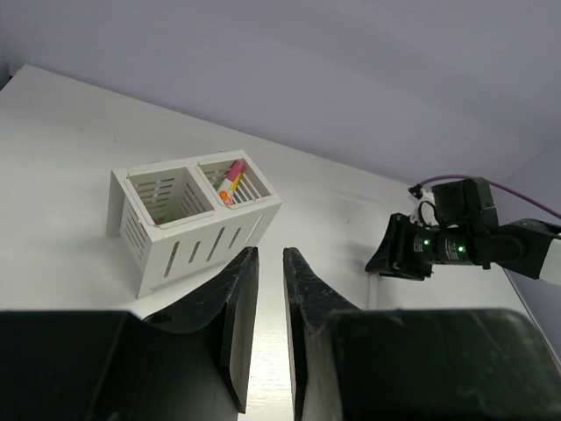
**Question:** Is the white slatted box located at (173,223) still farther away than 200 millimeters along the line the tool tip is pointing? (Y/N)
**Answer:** N

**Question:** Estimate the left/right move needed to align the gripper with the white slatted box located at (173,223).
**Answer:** 11.3 centimeters left

